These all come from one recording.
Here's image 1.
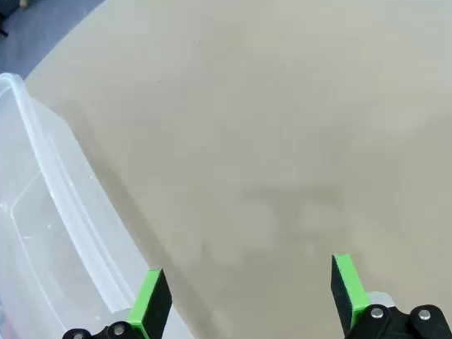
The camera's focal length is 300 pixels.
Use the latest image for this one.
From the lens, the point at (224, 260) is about 25 cm away.
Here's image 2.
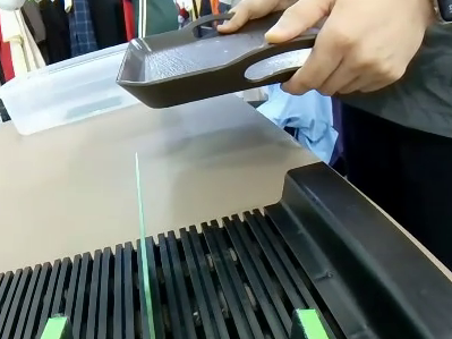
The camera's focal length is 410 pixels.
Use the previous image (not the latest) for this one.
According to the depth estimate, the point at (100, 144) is 29 cm from the camera.
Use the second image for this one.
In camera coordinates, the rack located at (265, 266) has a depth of 25 cm.
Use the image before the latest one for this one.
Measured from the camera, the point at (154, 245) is 26 cm away.
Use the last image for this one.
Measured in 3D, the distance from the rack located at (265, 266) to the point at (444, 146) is 29 cm.
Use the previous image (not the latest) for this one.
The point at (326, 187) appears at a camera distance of 24 cm.
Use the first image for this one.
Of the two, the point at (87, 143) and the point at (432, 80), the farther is the point at (87, 143).
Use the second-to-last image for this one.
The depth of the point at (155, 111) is 28 cm.
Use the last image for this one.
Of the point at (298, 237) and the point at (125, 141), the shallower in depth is the point at (298, 237).
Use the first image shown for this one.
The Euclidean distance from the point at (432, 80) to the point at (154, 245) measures 31 cm.
